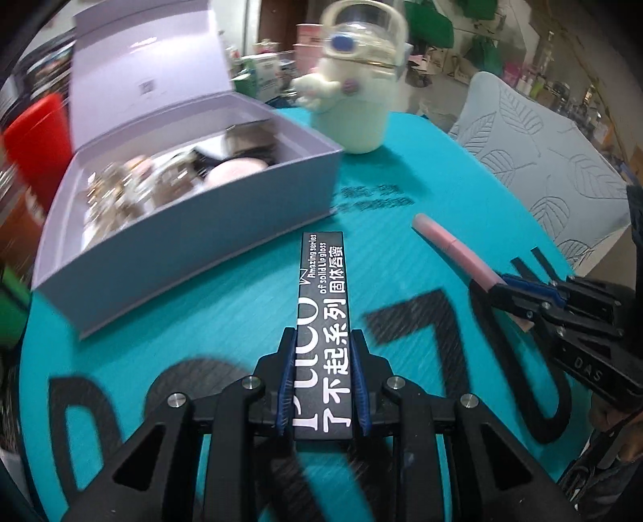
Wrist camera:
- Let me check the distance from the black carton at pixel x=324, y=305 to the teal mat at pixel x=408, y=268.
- 8.6 cm
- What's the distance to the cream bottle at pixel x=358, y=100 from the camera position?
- 20.3 cm
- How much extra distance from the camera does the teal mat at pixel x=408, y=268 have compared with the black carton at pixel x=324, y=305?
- 5.6 cm
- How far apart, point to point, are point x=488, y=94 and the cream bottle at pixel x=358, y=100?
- 40.1 cm
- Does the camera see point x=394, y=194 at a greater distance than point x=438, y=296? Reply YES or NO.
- YES
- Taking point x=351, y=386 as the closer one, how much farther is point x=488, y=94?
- 23.3 cm
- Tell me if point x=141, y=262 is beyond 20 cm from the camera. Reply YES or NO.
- NO
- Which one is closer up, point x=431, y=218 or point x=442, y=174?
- point x=431, y=218
